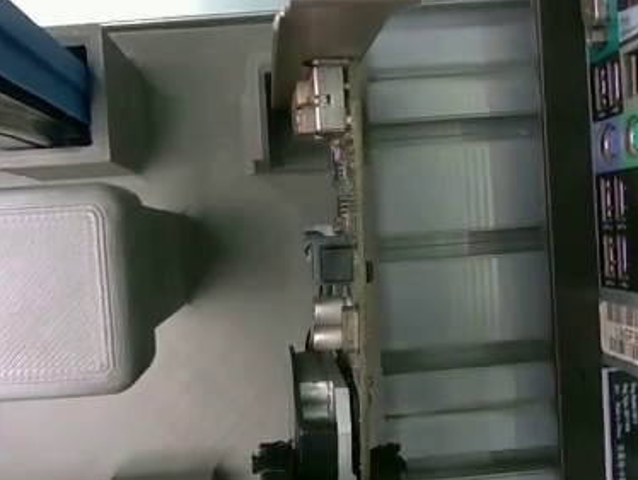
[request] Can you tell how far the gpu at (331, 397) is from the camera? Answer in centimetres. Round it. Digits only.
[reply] 14
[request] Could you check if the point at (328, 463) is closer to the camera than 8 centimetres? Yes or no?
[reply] no
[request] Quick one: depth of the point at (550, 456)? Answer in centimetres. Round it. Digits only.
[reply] 24
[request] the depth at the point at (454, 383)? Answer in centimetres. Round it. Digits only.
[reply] 24
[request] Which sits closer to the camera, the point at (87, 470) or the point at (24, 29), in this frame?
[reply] point at (24, 29)
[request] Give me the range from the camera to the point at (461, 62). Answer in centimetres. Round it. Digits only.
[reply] 24
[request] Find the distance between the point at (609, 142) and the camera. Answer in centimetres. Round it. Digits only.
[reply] 21
